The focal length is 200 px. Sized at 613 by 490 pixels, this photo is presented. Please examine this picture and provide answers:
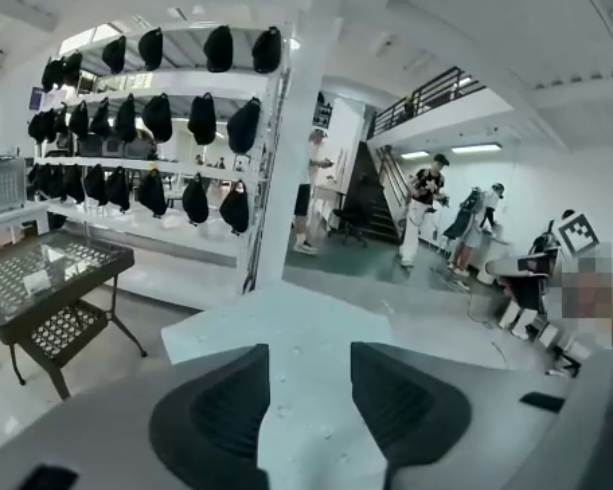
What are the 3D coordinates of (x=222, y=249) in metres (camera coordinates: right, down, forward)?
(-0.486, 0.022, 1.127)

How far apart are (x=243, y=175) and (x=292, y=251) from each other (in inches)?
51.43

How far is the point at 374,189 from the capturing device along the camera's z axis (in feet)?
10.535

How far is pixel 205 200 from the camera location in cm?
99.9

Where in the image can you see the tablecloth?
(304, 330)

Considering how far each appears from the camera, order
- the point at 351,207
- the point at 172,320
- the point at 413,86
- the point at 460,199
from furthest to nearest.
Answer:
the point at 413,86 → the point at 460,199 → the point at 351,207 → the point at 172,320

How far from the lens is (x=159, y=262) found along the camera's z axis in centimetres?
163.2

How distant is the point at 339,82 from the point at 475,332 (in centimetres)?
815.6

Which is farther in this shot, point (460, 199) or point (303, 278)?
point (460, 199)

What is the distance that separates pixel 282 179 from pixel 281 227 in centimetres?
36.9

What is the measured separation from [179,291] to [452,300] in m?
2.791

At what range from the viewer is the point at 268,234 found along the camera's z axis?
156.3 cm

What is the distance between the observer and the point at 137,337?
981 millimetres

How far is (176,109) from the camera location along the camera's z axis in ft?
3.937

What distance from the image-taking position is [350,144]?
10.863 feet

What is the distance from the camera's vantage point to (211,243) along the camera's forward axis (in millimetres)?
1118

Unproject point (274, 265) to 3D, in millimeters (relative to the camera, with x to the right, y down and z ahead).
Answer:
(-259, 166, 1652)

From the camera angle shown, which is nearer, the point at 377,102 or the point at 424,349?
the point at 424,349
